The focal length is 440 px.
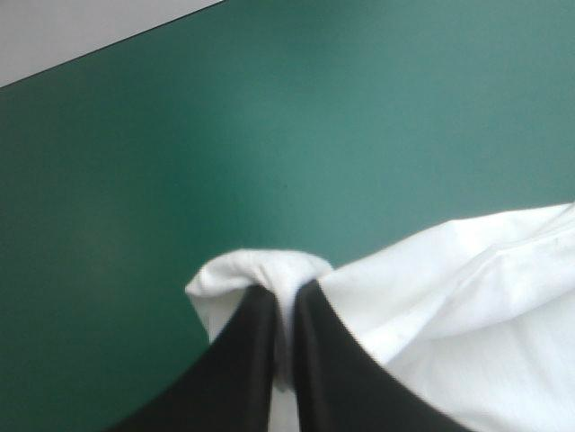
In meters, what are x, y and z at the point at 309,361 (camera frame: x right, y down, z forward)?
(0.005, 0.030, 0.079)

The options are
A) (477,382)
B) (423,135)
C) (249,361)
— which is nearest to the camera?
(249,361)

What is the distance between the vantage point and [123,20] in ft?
1.215

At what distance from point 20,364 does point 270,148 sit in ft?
0.694

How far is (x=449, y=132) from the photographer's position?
0.965 feet

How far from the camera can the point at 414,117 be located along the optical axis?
30.3 cm

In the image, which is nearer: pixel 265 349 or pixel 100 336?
pixel 265 349

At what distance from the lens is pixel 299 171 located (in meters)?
0.301

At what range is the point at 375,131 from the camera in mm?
303

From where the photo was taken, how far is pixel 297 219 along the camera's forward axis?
0.946 ft

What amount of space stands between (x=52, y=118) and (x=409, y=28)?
283mm

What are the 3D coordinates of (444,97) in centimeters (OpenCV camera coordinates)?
(10.9, -6.6, 30.5)

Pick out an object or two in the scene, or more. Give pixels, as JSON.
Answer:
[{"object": "T-shirt", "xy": [261, 271]}]

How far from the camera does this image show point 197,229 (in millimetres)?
297

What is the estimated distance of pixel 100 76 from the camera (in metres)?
0.362

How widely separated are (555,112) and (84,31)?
14.14 inches

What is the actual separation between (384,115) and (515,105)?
0.083 meters

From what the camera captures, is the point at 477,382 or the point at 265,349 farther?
the point at 477,382
